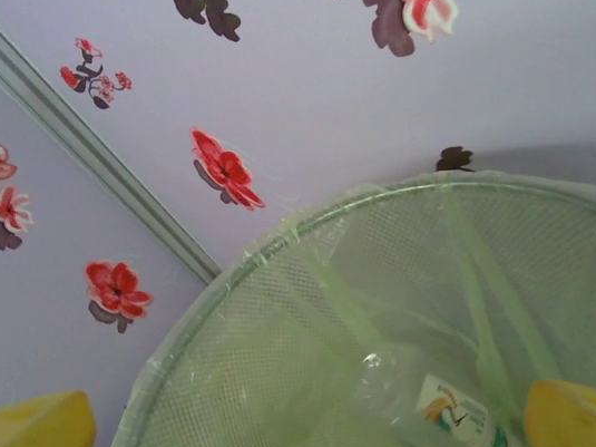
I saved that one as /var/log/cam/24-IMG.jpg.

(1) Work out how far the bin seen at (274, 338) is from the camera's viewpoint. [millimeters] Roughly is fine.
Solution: around 284mm
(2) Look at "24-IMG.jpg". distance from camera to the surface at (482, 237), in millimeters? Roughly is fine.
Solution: around 239mm
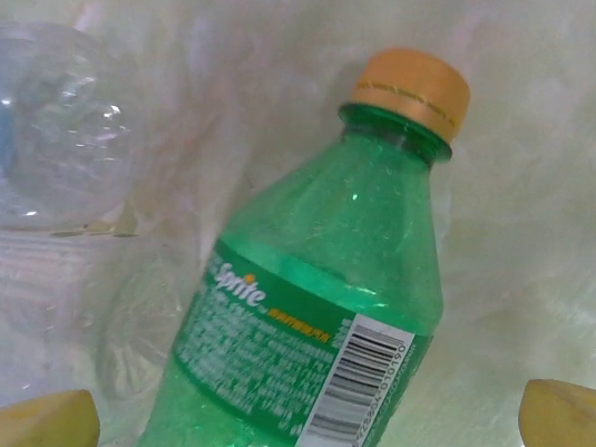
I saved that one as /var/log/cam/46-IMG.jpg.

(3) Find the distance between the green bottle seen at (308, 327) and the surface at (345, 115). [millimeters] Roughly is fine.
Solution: around 55mm
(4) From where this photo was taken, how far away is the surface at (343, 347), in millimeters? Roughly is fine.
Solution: around 89mm
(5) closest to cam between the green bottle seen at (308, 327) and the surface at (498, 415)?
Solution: the green bottle seen at (308, 327)
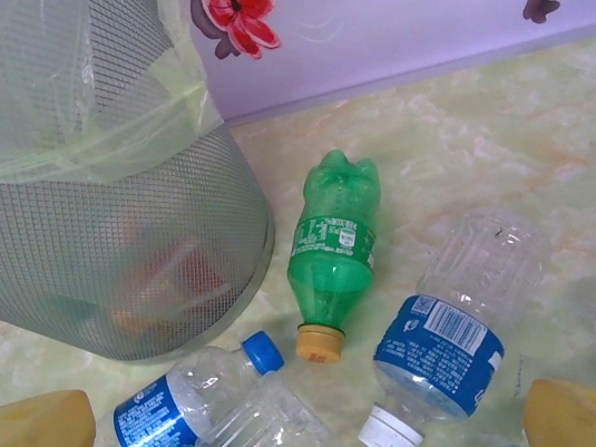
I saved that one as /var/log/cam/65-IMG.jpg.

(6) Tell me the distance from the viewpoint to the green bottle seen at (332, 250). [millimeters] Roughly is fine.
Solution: around 292mm
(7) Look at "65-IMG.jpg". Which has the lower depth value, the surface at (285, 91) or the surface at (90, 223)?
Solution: the surface at (90, 223)
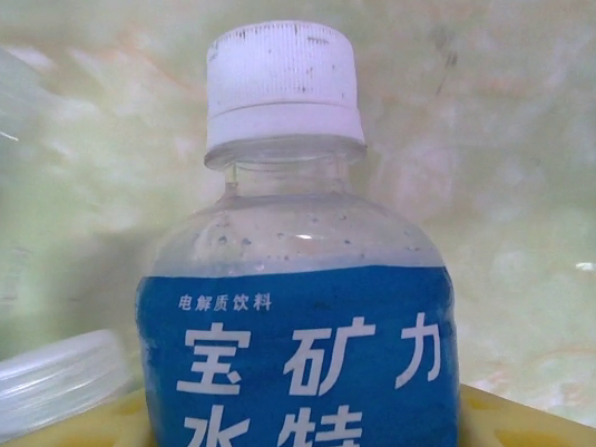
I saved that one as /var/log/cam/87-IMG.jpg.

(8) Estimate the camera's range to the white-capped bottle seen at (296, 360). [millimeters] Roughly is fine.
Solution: around 60mm
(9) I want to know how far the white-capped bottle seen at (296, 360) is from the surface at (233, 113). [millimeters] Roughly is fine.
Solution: around 47mm
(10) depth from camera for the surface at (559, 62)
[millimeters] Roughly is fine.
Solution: around 177mm
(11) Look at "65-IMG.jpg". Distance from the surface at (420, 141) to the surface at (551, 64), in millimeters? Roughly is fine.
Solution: around 140mm
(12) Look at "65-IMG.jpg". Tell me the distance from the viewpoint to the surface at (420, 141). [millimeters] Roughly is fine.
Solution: around 398mm
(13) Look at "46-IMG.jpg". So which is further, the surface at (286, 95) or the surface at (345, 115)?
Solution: the surface at (286, 95)
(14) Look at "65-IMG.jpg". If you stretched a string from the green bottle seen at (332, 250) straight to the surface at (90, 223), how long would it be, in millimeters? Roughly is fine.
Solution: around 148mm
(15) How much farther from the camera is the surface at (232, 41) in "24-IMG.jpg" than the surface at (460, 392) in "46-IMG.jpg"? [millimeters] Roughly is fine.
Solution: 220mm
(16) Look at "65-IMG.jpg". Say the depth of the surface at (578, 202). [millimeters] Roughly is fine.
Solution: around 314mm
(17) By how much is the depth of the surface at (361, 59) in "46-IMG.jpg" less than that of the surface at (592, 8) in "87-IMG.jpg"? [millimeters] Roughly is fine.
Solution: 37mm
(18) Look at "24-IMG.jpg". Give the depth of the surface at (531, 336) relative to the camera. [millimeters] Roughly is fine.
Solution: around 269mm
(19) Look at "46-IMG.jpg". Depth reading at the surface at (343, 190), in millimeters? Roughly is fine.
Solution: around 102mm
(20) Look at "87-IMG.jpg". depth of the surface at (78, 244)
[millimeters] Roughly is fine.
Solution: around 165mm
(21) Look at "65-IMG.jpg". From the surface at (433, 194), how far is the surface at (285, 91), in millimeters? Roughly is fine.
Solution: around 236mm
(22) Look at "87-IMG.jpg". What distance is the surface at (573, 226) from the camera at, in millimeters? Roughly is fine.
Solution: around 175mm
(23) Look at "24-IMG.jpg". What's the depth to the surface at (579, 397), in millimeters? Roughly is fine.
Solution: around 78mm
